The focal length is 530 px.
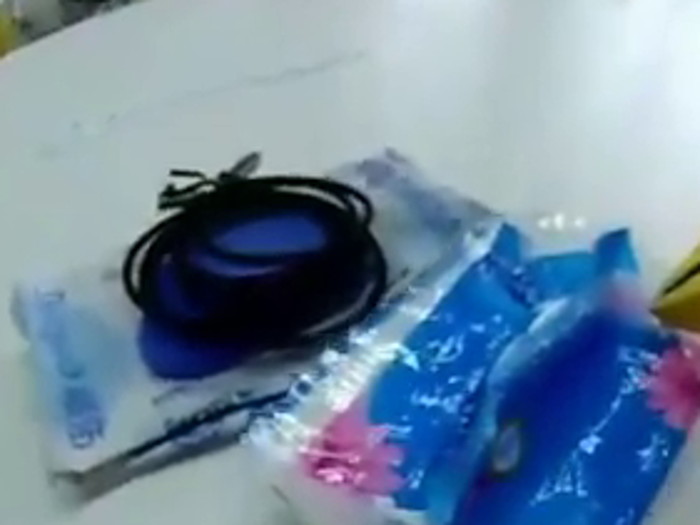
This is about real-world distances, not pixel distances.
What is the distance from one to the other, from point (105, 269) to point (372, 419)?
6.52 inches

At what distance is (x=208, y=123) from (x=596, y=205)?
0.277 m

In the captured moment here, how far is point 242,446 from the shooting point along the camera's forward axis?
0.600 feet

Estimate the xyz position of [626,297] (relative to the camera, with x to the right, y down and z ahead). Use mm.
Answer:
(96, 9, 167)

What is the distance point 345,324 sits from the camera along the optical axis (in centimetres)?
21.3

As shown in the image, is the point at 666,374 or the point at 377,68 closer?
the point at 666,374

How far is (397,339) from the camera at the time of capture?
6.64 inches

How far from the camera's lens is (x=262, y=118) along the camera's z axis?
38.2 cm

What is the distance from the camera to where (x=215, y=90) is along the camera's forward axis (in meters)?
0.434

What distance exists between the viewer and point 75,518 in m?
0.163

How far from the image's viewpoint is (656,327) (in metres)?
0.167

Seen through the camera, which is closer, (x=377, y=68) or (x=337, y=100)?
(x=337, y=100)

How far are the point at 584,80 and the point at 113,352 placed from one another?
447mm

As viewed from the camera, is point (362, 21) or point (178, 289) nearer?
point (178, 289)

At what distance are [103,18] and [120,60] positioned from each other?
33.6 centimetres

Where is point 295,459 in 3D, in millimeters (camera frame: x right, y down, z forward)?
(-16, 54, 139)

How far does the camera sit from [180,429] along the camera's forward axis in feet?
0.591

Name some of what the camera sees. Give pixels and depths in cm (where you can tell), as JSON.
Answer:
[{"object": "flat plastic pouch", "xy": [108, 312], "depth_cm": 22.4}, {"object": "coiled black cable", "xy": [260, 245]}, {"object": "blue tissue pack", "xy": [494, 436], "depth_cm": 13.3}]
